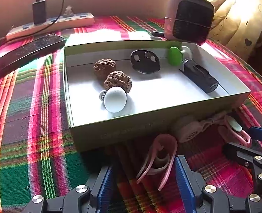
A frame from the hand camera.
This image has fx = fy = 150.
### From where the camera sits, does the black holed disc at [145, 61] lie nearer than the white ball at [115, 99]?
Nope.

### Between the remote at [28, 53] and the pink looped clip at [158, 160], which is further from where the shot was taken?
remote

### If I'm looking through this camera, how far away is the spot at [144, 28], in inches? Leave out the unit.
16.0

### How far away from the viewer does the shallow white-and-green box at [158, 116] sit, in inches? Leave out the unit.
4.9

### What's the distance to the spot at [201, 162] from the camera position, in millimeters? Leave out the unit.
132

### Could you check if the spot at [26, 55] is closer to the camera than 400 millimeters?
Yep.

